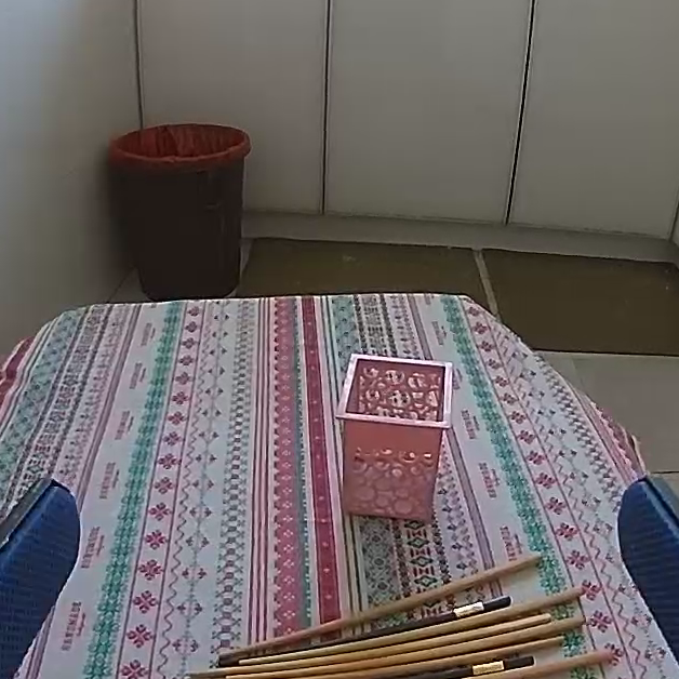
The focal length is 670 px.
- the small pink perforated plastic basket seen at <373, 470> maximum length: 121 millimetres
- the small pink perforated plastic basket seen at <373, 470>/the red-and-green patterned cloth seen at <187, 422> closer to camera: The small pink perforated plastic basket
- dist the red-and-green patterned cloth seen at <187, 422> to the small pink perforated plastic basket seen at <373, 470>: 199 millimetres
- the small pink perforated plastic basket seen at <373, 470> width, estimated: 69 millimetres
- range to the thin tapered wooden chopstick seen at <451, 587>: 432 millimetres
